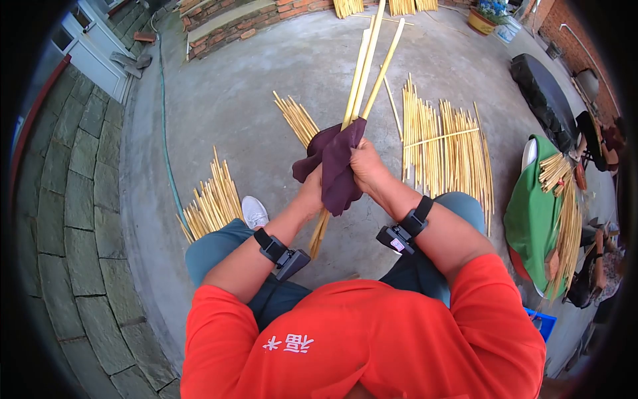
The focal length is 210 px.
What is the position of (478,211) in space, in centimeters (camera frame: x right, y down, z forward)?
(30.3, 2.9, 30.5)

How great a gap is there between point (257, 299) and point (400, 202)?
0.308 m

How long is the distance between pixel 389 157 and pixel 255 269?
2.361ft

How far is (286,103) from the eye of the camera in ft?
3.012

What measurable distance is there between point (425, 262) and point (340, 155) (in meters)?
0.246

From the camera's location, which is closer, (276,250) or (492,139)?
(276,250)

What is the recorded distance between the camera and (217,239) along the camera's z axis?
383mm

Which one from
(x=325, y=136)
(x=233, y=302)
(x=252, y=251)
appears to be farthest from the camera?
(x=325, y=136)

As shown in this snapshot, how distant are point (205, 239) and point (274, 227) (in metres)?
0.172

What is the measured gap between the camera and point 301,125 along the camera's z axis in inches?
34.29

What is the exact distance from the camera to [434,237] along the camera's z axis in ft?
0.909

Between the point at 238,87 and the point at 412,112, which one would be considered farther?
the point at 238,87

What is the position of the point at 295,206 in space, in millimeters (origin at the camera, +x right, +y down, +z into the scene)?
(-42, 15, 345)

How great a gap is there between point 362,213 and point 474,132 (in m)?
0.774

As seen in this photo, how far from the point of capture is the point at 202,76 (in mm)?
1048

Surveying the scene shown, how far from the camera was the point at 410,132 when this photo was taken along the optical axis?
846mm

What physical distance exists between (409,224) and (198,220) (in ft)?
2.773

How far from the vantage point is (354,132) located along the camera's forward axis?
301 millimetres

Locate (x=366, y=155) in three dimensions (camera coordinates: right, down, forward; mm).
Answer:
(74, -67, 318)

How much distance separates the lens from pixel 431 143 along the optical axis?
2.720 ft

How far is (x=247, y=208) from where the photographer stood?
761mm

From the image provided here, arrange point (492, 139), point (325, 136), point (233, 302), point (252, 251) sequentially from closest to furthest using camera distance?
point (233, 302) < point (252, 251) < point (325, 136) < point (492, 139)

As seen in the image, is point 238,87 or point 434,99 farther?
point 238,87
